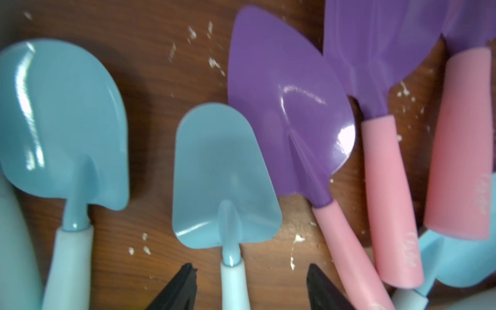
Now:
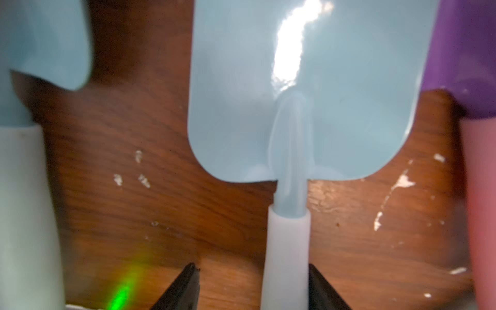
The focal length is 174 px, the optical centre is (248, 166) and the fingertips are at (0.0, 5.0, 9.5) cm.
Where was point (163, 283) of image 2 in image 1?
out of view
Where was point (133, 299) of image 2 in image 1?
out of view
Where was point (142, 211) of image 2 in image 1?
[144, 269]
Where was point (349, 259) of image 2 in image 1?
[282, 291]
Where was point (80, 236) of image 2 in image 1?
[101, 291]
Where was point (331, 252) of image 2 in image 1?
[268, 288]
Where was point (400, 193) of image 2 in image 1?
[299, 245]
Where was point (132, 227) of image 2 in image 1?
[136, 281]
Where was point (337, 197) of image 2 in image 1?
[263, 251]
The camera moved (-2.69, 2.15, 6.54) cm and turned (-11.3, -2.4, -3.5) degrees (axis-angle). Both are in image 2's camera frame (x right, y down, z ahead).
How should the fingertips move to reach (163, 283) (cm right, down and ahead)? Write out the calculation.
In image 1: out of view, so can't triangulate
Depth by eye ≈ 10.4 cm
Right of the camera ≈ -5.1 cm
Down from the camera ≈ 6.5 cm
Offset = (right, down, depth) - fingertips = (-5.1, 6.5, 10.4) - (0.0, 5.0, 9.5) = (-5.1, 1.5, 0.9) cm
Would the fingertips close on that exact spot? no
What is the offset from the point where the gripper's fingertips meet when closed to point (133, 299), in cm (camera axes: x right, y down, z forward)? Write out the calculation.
In image 1: out of view, so can't triangulate
Depth by eye ≈ 11.0 cm
Right of the camera ≈ -7.3 cm
Down from the camera ≈ 7.9 cm
Offset = (right, down, depth) - fingertips = (-7.3, 7.9, 11.0) - (0.0, 5.0, 9.5) = (-7.3, 2.9, 1.5) cm
Would the fingertips close on that exact spot? no
